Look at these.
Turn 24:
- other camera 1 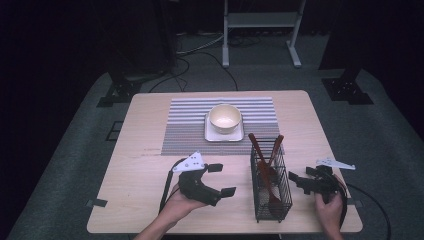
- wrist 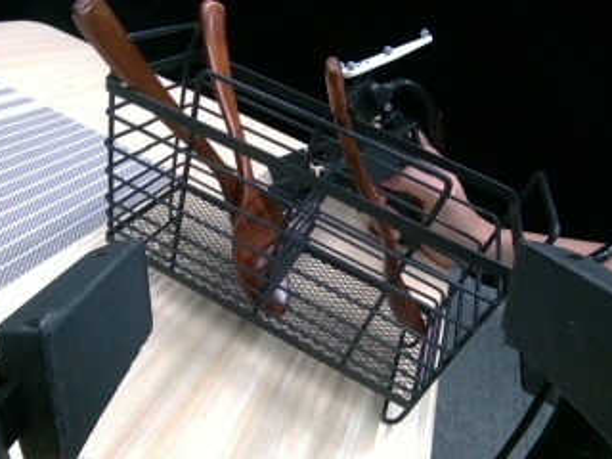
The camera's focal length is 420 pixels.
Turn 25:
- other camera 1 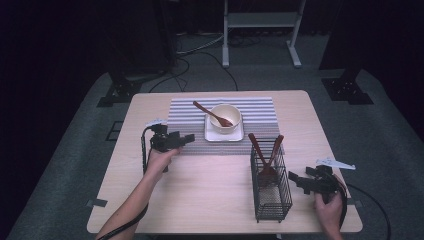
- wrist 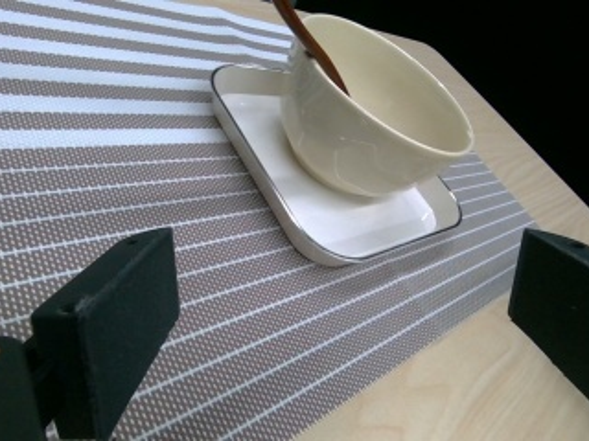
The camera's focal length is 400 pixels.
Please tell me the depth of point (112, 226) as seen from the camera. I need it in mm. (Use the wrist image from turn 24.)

It's 247 millimetres away.

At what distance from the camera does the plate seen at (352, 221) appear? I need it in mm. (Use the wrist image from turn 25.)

Roughly 241 millimetres from the viewpoint.

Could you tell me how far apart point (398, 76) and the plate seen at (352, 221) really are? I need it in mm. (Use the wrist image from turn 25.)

I get 115 millimetres.

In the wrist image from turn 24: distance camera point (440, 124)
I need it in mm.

Estimated at 357 millimetres.

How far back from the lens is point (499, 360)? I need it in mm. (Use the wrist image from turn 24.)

Estimated at 1301 millimetres.

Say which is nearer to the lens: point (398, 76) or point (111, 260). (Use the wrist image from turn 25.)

Point (111, 260) is the nearer one.

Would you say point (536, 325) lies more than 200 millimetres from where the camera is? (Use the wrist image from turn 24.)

No

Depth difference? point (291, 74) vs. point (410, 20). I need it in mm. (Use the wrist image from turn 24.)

188 millimetres, approximately.

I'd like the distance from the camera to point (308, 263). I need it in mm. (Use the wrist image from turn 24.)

It's 328 millimetres away.

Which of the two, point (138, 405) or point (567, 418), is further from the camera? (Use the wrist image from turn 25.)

I'd go with point (567, 418).

